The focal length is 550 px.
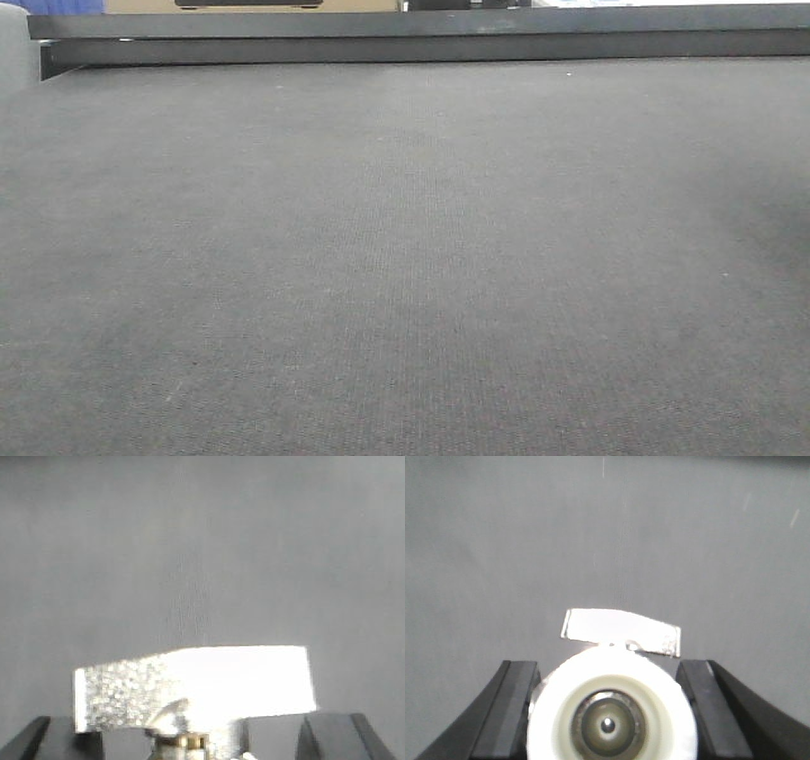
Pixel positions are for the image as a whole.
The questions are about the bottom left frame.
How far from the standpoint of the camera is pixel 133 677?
0.326ft

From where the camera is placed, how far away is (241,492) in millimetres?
746

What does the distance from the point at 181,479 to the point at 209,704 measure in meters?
0.71

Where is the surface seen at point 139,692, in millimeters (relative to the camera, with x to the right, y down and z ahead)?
(-11, 15, 98)

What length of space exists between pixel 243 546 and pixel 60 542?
22.8cm

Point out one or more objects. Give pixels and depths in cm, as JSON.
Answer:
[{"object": "conveyor", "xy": [316, 550], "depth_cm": 65.3}, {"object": "flat silver handle", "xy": [191, 684], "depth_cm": 9.7}]

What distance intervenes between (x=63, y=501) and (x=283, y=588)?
0.33 meters

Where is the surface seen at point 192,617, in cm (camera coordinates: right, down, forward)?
(-1.0, 1.0, 58.4)

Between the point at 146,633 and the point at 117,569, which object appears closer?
the point at 146,633

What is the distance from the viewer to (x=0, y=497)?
76.2 centimetres

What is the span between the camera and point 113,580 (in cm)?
63.0

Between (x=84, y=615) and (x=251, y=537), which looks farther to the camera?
(x=251, y=537)

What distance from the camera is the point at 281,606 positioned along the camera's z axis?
0.59 m

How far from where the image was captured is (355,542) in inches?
26.07

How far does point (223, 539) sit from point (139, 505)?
5.35 inches

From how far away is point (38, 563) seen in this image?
657 mm

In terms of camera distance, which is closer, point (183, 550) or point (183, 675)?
point (183, 675)

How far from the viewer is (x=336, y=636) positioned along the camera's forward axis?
21.88 inches
